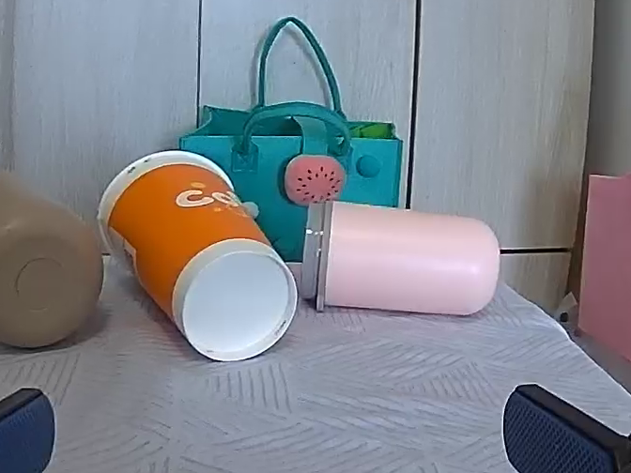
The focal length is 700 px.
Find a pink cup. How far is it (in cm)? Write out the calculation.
Position in the image: (403, 260)
Opposite edges: (304, 251), (497, 276)
Size in the image = √((497 − 304)² + (276 − 251)²) = 195 px
Physical size ≈ 11.2 cm
Depth = focal length × physical size / size in the image = 700 × 11.2 / 195 = 40.2 cm
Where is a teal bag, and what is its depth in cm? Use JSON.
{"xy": [268, 186], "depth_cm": 90.2}
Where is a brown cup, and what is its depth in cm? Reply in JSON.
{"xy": [19, 269], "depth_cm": 30.6}
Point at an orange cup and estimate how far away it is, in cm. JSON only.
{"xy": [196, 252], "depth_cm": 32.3}
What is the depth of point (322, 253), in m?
0.387
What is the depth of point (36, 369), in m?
0.305
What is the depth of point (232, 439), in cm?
26.2
